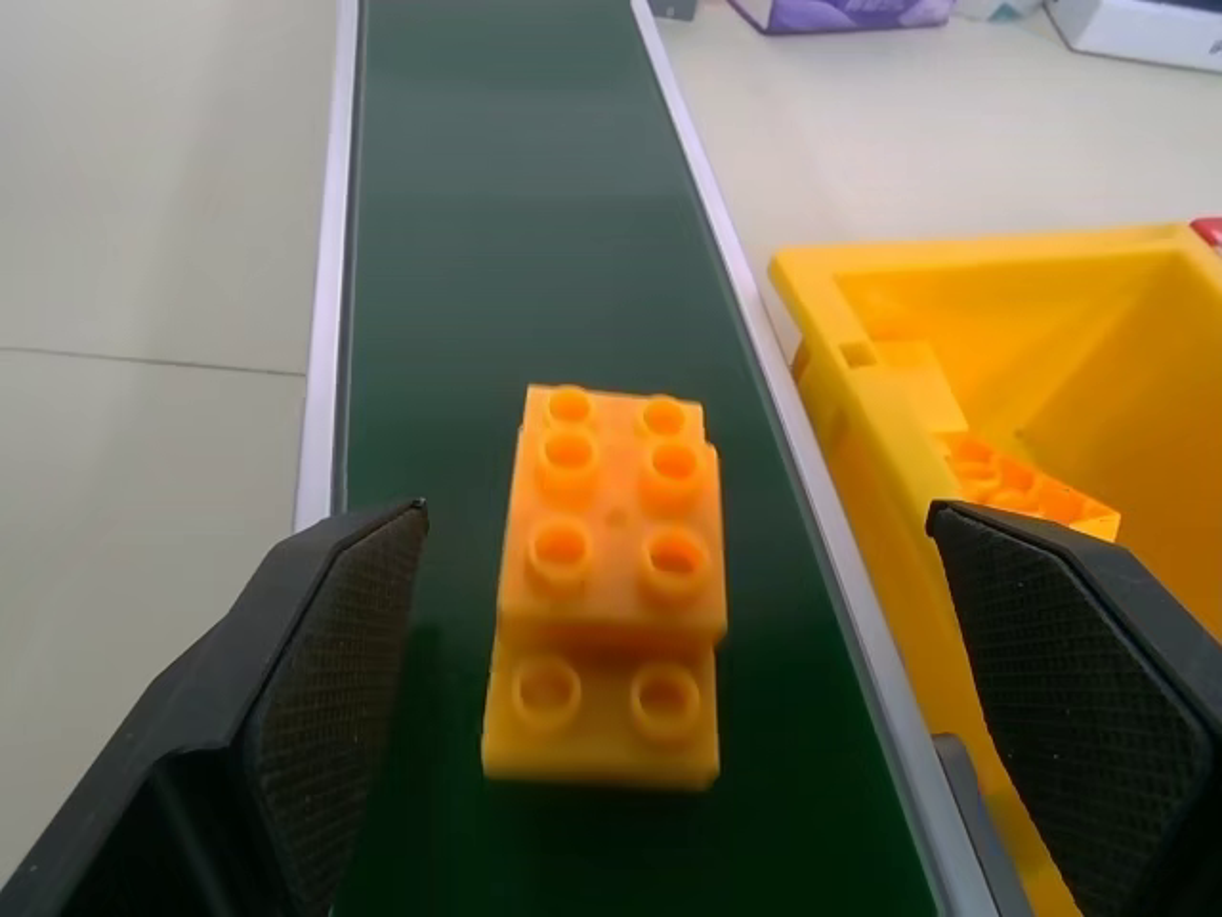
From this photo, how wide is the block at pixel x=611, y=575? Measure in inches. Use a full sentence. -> Edge to edge, the block at pixel x=611, y=575 spans 1.1 inches.
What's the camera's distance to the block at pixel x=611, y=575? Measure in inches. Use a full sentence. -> In this image, the depth of the block at pixel x=611, y=575 is roughly 3.9 inches.
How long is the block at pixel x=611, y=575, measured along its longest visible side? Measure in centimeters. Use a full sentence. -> Taking its longest dimension, the block at pixel x=611, y=575 measures about 5.6 centimeters.
